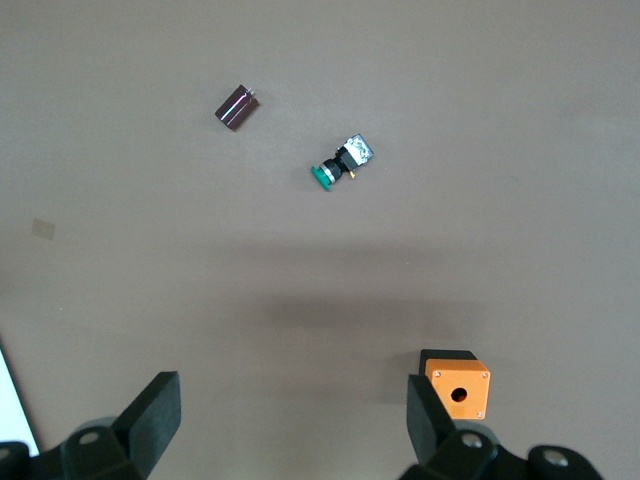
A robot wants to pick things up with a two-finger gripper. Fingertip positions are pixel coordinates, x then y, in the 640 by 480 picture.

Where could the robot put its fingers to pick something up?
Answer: [[329, 146], [357, 183]]

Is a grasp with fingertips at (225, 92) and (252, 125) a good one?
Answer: Yes

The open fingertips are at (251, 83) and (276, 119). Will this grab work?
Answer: No

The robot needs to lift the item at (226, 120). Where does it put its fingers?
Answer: [[224, 94], [253, 123]]

